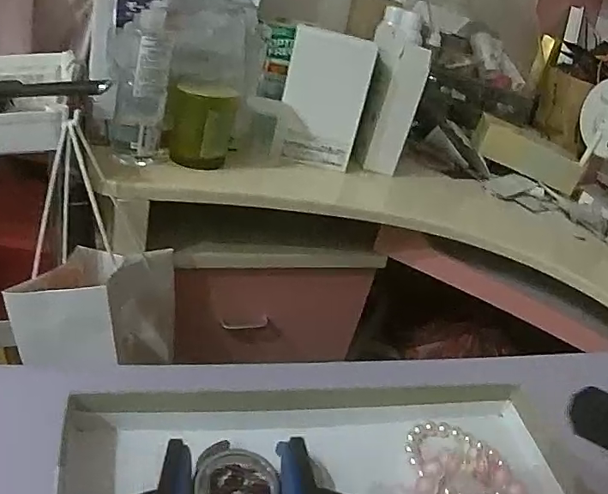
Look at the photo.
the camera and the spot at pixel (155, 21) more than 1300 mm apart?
No.
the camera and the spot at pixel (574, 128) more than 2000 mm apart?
No.
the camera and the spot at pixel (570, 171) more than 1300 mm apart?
No.
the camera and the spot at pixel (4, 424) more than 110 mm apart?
Yes.
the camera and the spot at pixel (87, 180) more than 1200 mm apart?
No.
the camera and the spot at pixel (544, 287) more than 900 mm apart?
No.
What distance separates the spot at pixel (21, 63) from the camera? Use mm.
Around 695 mm.
